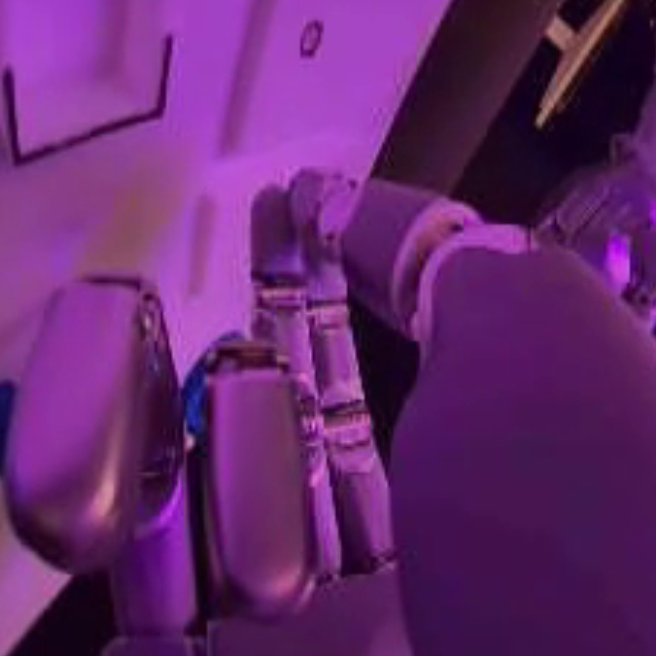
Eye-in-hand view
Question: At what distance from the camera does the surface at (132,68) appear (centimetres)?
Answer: 8.8 centimetres

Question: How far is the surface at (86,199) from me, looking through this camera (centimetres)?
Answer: 11.0 centimetres

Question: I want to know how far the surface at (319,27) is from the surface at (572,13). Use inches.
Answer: 63.8 inches

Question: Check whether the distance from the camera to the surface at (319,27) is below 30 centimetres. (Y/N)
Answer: Y

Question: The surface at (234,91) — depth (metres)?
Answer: 0.134 metres

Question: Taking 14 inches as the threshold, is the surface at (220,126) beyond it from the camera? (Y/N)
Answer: N

